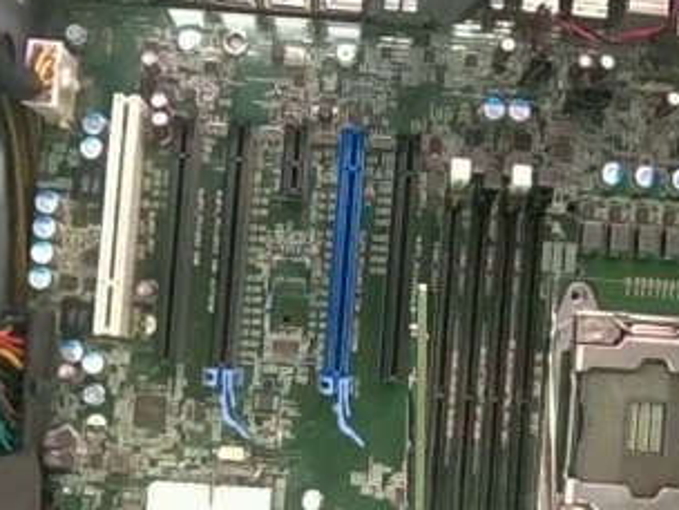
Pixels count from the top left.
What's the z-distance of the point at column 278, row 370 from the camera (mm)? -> 324
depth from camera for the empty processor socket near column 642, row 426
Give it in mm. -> 318
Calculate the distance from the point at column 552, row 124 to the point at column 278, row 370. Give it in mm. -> 138
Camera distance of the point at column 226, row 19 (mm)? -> 337
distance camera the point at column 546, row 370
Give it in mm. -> 321
